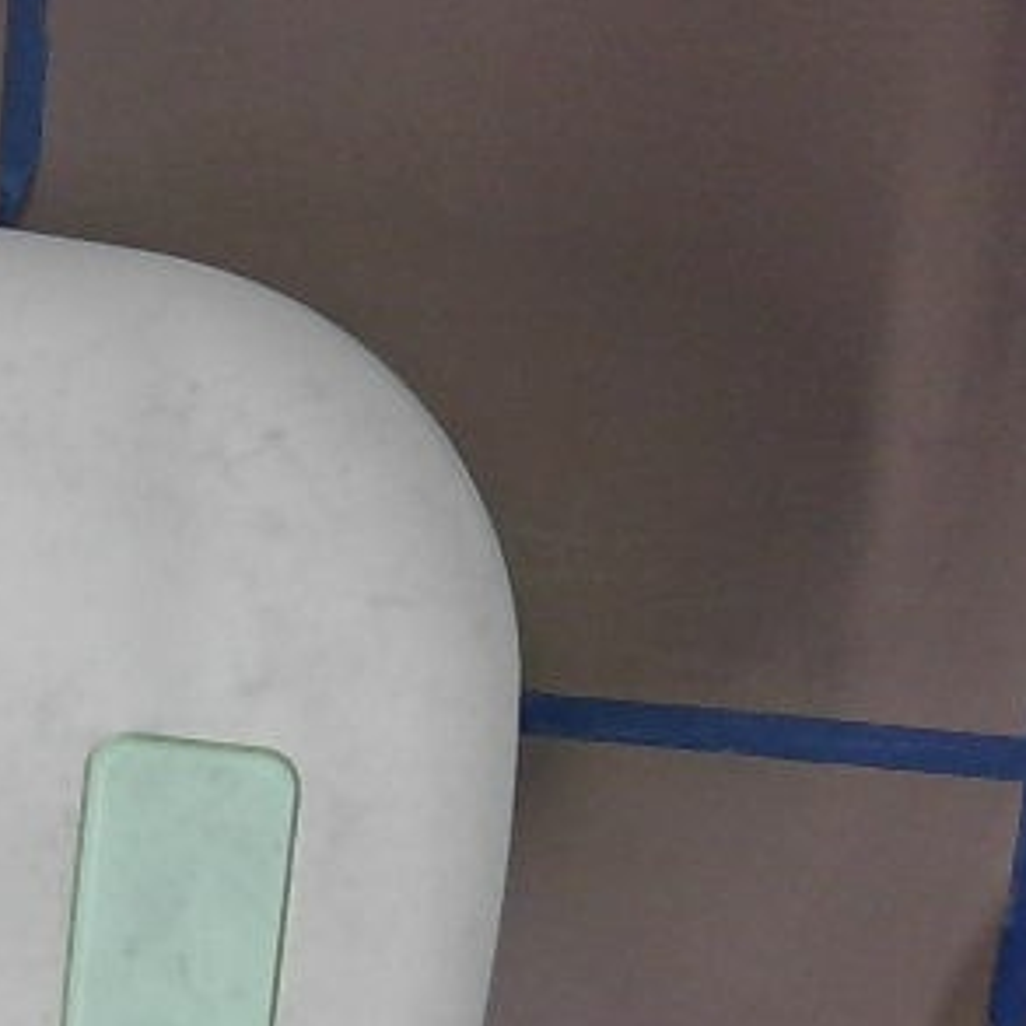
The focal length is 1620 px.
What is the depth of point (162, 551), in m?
0.193
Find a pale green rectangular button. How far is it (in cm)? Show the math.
Pixel: (176, 915)
Opposite edges: (73, 908), (282, 932)
Apparent span = √((282 - 73)² + (932 - 908)²) = 210 px
True span ≈ 2.6 cm
Depth = focal length × true span / apparent span = 1620 × 2.6 / 210 = 20.1 cm
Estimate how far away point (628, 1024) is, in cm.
38.3
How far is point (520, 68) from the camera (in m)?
0.361
